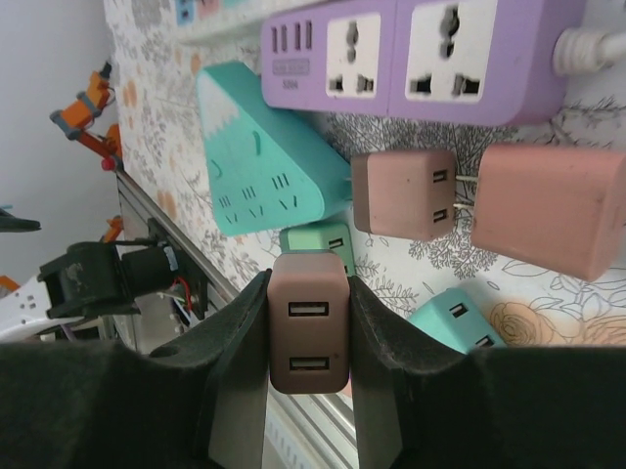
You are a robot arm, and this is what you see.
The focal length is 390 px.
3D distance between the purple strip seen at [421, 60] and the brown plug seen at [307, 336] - 11 centimeters
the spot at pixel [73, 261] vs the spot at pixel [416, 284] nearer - the spot at pixel [416, 284]
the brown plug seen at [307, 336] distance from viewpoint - 12 centimeters
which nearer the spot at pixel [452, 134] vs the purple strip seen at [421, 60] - the purple strip seen at [421, 60]
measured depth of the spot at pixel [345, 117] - 23 centimeters
